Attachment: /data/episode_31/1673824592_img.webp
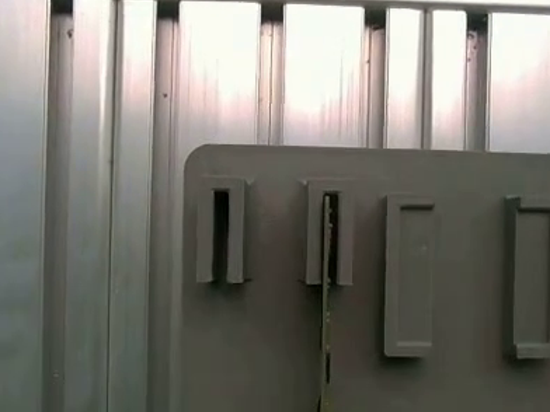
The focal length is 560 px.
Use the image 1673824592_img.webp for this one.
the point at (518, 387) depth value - 0.20 metres
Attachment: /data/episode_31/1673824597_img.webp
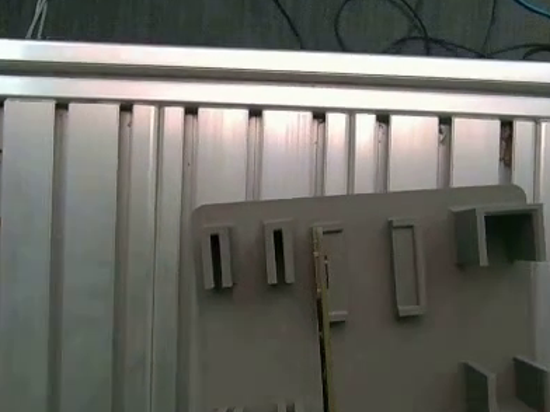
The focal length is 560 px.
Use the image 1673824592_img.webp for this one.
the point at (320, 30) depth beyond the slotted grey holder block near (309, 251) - 0.03 metres
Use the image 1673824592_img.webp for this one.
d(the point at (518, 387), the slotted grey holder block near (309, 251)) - 0.10 metres
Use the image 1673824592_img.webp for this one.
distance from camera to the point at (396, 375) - 0.20 metres
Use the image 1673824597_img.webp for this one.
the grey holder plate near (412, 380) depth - 0.33 metres
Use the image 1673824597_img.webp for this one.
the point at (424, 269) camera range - 0.33 metres
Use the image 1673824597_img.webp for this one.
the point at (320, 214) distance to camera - 0.34 metres
